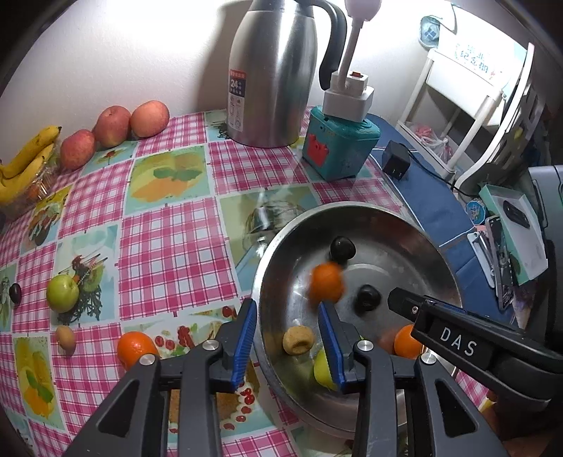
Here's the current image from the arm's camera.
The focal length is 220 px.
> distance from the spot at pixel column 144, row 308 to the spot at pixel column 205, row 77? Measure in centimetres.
roughly 40 cm
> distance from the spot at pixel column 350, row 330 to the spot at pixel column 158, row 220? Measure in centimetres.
roughly 22 cm
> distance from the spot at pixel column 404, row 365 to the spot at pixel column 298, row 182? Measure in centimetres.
roughly 25 cm
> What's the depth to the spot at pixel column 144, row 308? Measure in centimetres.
roughly 16 cm
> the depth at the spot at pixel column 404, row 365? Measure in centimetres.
roughly 7 cm
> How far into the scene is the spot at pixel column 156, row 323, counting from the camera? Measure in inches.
roughly 6 in
